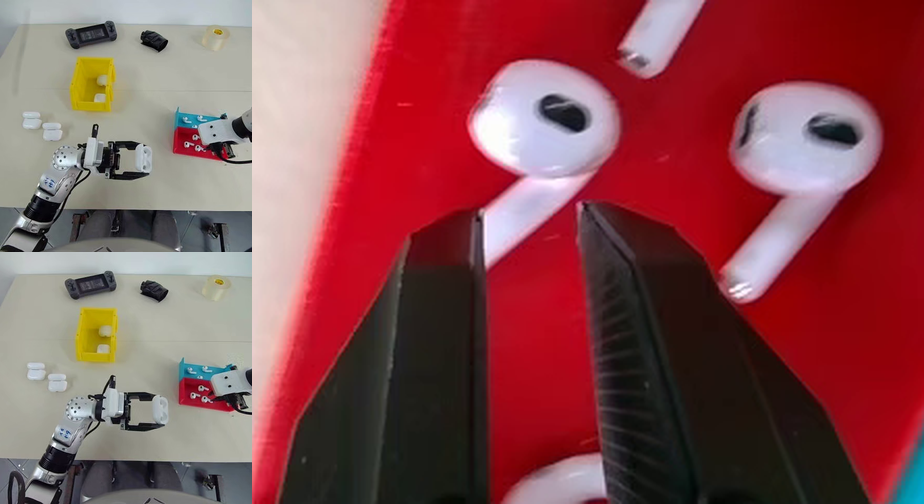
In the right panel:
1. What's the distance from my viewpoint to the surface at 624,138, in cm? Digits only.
13.6
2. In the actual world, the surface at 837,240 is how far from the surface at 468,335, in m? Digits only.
0.093
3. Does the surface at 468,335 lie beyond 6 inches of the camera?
no
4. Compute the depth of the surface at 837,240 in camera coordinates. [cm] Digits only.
14.6
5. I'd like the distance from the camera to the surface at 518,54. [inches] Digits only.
5.0
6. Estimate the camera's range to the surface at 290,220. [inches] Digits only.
5.1
